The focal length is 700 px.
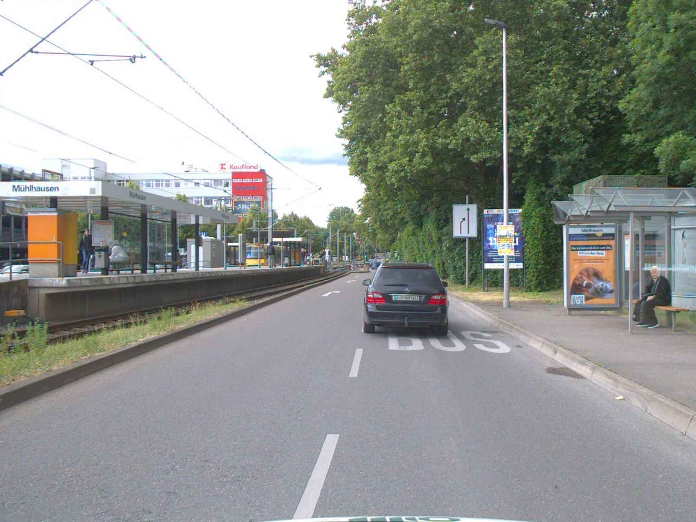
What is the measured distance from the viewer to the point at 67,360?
9347mm

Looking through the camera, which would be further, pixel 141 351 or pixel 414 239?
pixel 414 239

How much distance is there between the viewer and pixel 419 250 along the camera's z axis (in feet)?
215

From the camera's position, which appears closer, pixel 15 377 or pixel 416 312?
pixel 15 377

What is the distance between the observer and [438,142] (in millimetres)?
33517

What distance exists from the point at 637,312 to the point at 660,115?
15.8 metres

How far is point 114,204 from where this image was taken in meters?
24.4

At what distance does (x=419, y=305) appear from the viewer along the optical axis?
13.6m

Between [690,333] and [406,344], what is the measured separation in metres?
5.32

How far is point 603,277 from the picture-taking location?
17.2 m

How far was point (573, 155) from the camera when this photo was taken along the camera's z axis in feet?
100

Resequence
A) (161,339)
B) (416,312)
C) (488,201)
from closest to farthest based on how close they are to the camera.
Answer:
1. (161,339)
2. (416,312)
3. (488,201)

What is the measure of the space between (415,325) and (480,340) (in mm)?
1403

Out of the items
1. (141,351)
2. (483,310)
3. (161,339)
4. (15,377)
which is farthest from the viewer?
(483,310)

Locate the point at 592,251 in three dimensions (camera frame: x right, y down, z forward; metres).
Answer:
(6.19, -0.22, 17.61)

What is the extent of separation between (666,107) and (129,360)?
73.2 ft

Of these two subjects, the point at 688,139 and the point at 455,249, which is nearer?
the point at 688,139

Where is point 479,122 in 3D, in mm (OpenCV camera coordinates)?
(7092, -7145, 37656)

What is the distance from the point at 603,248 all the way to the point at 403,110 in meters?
20.9

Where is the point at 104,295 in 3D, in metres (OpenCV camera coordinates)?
(-7.45, 1.01, 21.71)

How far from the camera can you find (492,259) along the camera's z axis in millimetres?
32737

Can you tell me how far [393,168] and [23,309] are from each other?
769 inches

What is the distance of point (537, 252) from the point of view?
105ft
